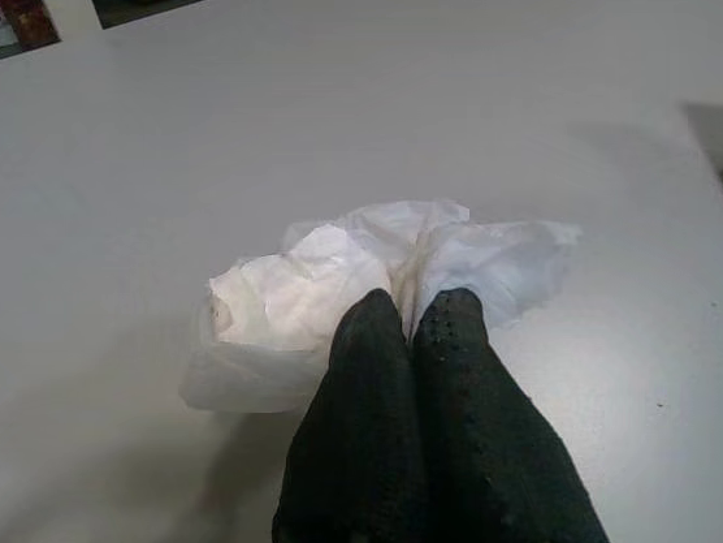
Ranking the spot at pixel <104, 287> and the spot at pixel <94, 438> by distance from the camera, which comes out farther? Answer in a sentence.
Comparing the spot at pixel <104, 287> with the spot at pixel <94, 438>, the object at greater depth is the spot at pixel <104, 287>.
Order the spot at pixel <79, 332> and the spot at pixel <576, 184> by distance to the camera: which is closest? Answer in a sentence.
Of the spot at pixel <79, 332> and the spot at pixel <576, 184>, the shallower in depth is the spot at pixel <79, 332>.
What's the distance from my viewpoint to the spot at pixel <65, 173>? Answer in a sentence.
The estimated depth of the spot at pixel <65, 173> from the camera is 28.8 cm.
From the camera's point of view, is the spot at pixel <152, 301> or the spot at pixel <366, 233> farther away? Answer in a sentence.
Of the spot at pixel <366, 233> and the spot at pixel <152, 301>, the one sitting further away is the spot at pixel <152, 301>.
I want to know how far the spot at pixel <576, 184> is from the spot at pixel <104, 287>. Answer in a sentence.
The spot at pixel <104, 287> lies at a distance from the spot at pixel <576, 184> of about 20.2 cm.
